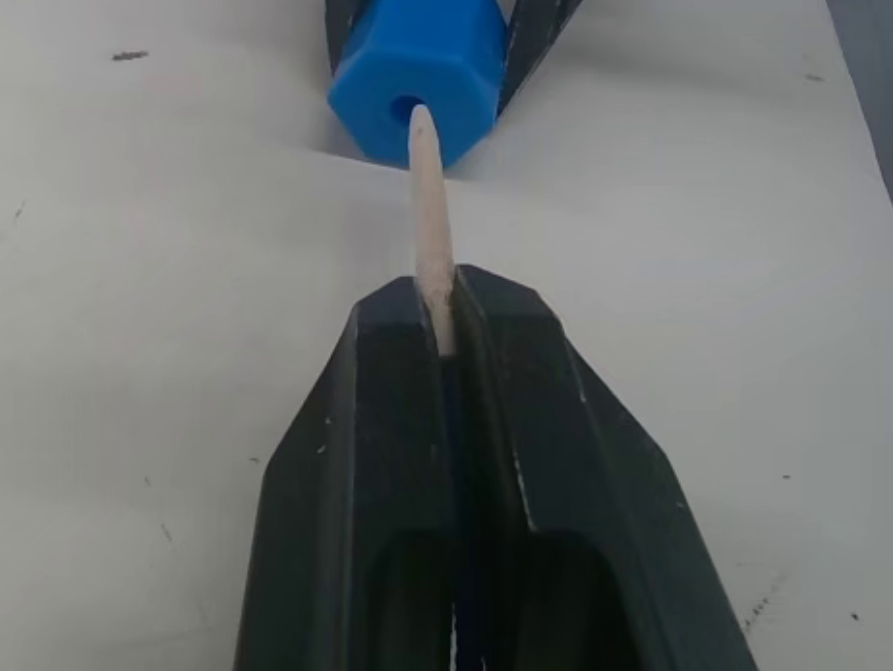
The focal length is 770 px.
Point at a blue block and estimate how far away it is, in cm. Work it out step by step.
Pixel: (428, 43)
Endpoints: (345, 49), (501, 79)
Apparent size = sqrt((501 - 345)**2 + (79 - 49)**2) = 159 px
Actual size ~ 2.9 cm
Distance = focal length * actual size / apparent size = 770 * 2.9 / 159 = 14.0 cm
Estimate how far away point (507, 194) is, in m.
0.150
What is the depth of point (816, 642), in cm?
10.4
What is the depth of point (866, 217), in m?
0.153
